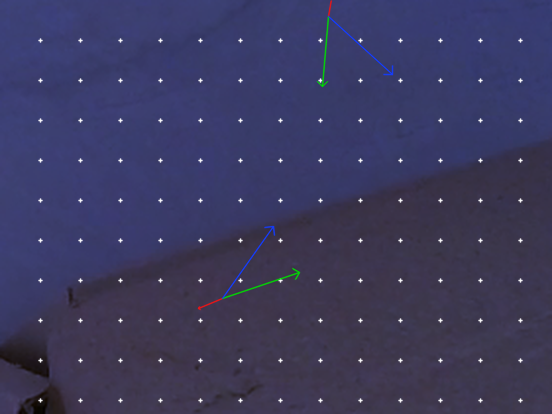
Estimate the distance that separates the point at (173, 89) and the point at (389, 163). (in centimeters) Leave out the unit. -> 9.0
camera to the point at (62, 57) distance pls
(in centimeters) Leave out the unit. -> 26.7
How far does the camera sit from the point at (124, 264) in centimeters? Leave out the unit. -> 26.4
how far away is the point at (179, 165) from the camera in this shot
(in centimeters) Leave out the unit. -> 27.8
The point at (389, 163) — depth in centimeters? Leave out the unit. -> 31.4
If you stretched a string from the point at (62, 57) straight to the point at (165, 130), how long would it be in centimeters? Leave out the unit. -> 4.4
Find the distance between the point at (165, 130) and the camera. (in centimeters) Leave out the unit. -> 27.8
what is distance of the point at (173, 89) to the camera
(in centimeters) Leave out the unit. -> 28.2
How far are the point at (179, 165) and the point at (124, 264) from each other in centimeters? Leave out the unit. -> 4.1
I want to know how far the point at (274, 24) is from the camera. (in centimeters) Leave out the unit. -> 30.3
